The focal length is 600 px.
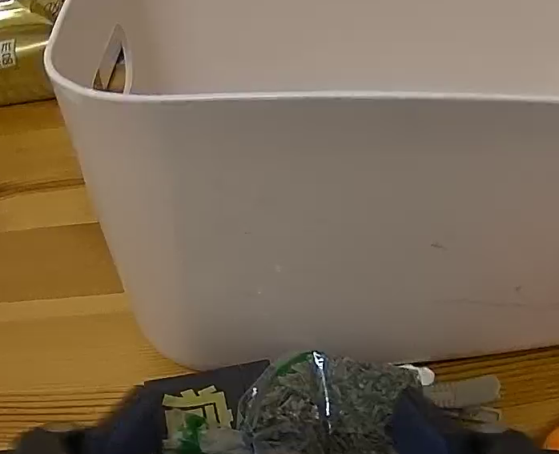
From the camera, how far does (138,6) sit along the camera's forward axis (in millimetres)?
268

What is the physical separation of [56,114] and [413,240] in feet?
0.936

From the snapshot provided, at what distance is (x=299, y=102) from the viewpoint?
0.123 metres

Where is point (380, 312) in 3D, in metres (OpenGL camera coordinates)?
(0.030, -0.026, -0.178)

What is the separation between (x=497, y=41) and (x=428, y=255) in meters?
0.223

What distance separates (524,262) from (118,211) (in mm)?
115

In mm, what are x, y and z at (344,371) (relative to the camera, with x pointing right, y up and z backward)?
(18, -40, -162)

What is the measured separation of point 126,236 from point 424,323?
0.312 feet

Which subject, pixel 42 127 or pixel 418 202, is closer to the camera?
pixel 418 202

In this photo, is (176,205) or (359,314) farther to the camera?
(359,314)

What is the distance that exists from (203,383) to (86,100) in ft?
0.282

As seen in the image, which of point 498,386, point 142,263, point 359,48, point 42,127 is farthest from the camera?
point 42,127

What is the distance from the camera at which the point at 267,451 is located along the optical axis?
149 millimetres

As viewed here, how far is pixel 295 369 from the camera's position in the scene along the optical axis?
0.536ft

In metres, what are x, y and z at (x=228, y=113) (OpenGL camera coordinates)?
(-0.011, 0.024, -0.125)

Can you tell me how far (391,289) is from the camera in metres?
0.170

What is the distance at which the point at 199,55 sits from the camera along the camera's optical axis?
12.30 inches

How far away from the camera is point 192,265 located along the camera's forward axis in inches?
6.34

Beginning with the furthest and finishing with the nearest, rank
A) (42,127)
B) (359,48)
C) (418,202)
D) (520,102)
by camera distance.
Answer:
(42,127) → (359,48) → (418,202) → (520,102)

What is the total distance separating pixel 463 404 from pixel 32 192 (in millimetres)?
237

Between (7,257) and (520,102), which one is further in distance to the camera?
(7,257)

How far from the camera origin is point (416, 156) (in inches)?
5.26

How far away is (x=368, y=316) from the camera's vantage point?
0.180m
